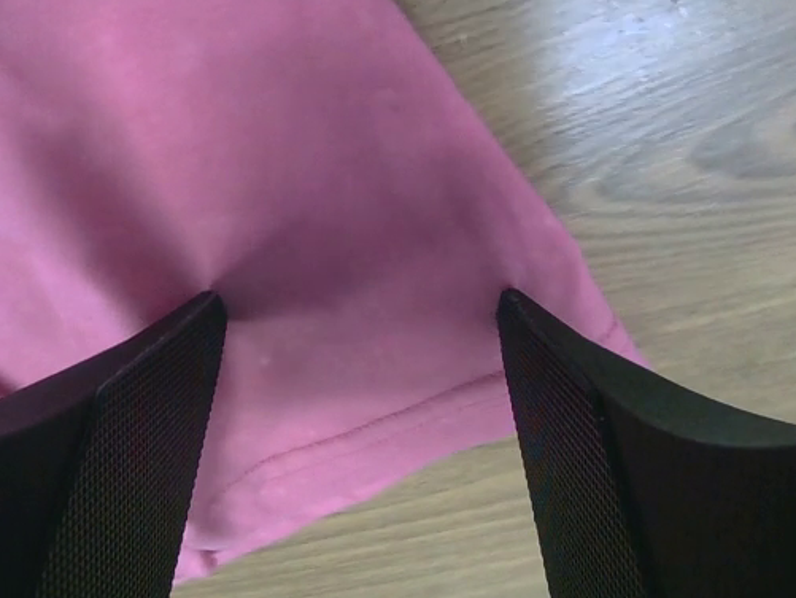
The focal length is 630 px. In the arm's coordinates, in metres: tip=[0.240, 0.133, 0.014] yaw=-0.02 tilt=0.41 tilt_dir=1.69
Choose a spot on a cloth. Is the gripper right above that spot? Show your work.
Cloth: at (150, 93)
Where the gripper would land: (357, 302)
Offset right in the picture ≈ -0.041 m
Offset up in the picture ≈ 0.052 m
Picture right, in the arm's axes = (cos(yaw), sin(yaw)) = (cos(-0.02), sin(-0.02)) = (1.000, -0.020)
Picture up, in the arm's axes = (-sin(yaw), cos(yaw)) = (0.020, 1.000)
Move = offset right × picture right + offset up × picture up = -0.041 × (1.000, -0.020) + 0.052 × (0.020, 1.000) = (-0.040, 0.053) m
New position = tip + move = (0.240, 0.133) + (-0.040, 0.053) = (0.200, 0.186) m
Length of the move = √((-0.040)² + 0.053²) = 0.066 m
Lined up (within 0.02 m)? 0.066 ≥ 0.02, so no
